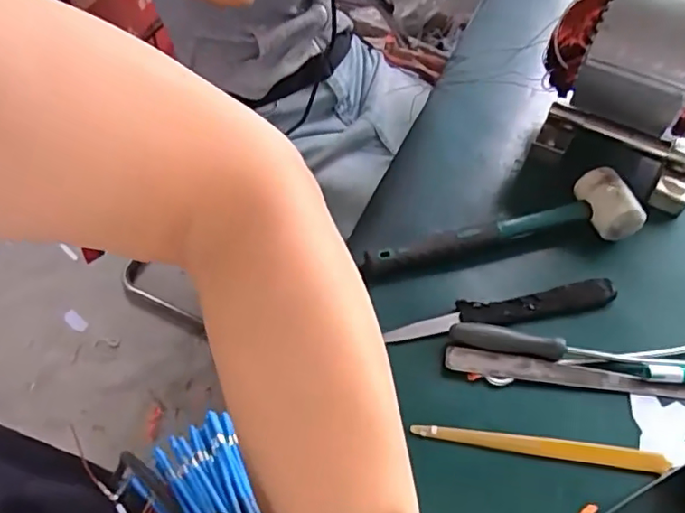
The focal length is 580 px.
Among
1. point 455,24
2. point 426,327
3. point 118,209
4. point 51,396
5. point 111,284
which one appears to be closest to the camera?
point 118,209

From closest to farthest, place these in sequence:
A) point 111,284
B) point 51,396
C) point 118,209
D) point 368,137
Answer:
point 118,209
point 368,137
point 51,396
point 111,284

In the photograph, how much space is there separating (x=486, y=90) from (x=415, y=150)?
0.127 meters

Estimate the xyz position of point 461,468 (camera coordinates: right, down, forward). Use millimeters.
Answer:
(101, 180, 491)

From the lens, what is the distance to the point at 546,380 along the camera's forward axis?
1.751ft

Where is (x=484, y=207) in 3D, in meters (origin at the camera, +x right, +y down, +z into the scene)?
(0.162, -0.056, 0.657)

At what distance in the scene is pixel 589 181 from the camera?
62.6 cm

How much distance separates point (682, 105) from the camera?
0.584m

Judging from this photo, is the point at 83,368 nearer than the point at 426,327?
No

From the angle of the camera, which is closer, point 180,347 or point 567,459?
point 567,459

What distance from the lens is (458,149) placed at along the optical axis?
70.9cm

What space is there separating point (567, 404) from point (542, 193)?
0.250 metres

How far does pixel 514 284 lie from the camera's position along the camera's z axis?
618 millimetres

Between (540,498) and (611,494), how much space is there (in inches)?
2.31

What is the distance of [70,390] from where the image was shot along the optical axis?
1.348m

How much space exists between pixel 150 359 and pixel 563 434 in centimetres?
109.1

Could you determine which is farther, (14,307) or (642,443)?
(14,307)

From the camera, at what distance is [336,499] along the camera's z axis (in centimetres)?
20.7

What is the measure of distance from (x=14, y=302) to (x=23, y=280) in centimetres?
6.1

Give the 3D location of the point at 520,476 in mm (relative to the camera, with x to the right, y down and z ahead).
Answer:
(150, 185, 487)

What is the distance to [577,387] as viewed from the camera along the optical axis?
53.2 centimetres

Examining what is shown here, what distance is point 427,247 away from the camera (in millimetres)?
598

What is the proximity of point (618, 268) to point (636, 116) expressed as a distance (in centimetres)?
17.1
